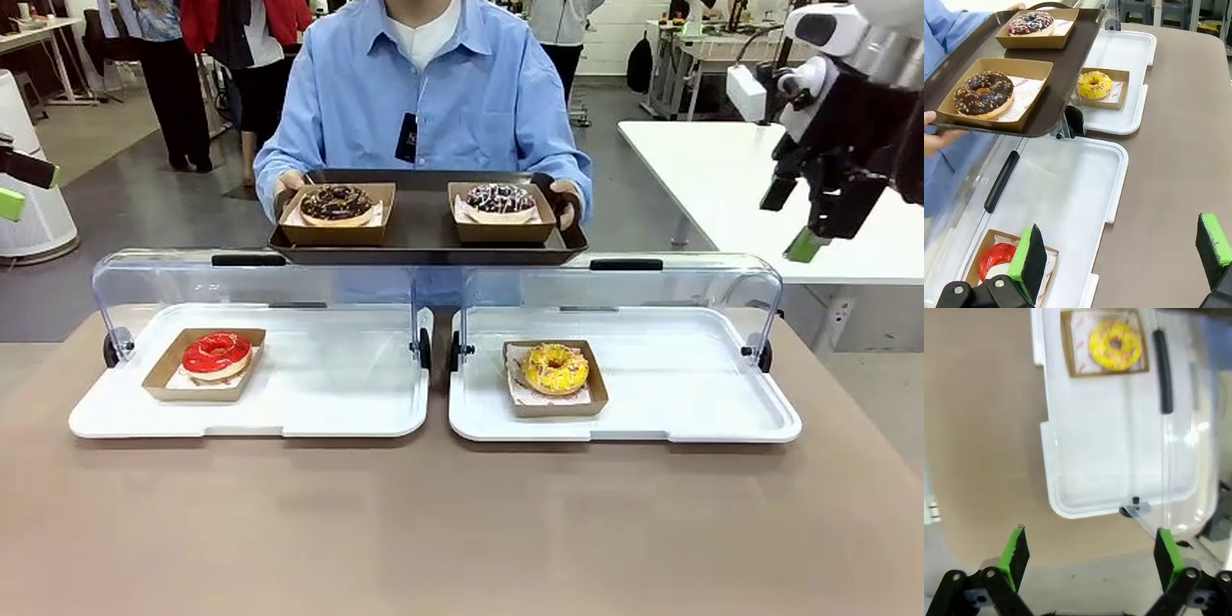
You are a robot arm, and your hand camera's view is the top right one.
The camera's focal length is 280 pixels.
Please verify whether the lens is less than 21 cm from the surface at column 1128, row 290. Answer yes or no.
No
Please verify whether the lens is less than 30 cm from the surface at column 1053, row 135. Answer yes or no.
No
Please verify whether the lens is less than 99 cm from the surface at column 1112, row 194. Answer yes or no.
Yes
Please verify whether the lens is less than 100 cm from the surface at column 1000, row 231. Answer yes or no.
Yes
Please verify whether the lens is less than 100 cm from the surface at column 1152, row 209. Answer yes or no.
Yes
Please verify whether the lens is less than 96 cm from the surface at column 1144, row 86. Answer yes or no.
Yes
